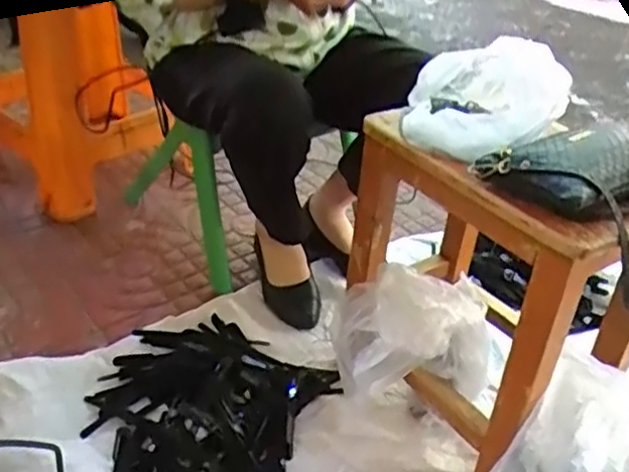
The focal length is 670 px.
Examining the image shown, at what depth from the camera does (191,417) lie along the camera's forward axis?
0.854 metres

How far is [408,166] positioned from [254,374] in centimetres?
36.1

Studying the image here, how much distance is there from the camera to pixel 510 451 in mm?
698

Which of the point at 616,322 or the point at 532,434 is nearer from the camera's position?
the point at 532,434

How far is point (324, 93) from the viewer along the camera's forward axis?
40.04 inches

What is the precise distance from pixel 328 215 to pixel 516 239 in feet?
1.763

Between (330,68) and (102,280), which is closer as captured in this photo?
(330,68)

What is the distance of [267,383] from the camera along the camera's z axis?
908 millimetres

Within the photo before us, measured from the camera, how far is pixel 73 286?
1106 mm

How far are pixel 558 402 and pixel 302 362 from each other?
1.210 feet

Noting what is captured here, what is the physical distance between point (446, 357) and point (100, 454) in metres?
0.436

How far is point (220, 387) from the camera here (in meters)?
0.887

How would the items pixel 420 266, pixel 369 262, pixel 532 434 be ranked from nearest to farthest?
pixel 532 434
pixel 369 262
pixel 420 266

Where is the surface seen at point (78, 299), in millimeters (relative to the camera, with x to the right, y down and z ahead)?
(-391, 104, 1113)

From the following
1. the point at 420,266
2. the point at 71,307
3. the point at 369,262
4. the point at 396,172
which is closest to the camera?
the point at 396,172

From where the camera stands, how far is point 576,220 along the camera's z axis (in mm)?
610

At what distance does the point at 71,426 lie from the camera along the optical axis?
862 millimetres

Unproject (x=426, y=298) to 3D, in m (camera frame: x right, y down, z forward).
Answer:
(0.130, 0.071, 0.775)

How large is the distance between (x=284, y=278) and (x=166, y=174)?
35.1cm

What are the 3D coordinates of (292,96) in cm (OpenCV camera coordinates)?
(-2.6, -16.8, 81.0)

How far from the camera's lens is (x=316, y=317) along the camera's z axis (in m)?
1.033

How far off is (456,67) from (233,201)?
0.629 meters
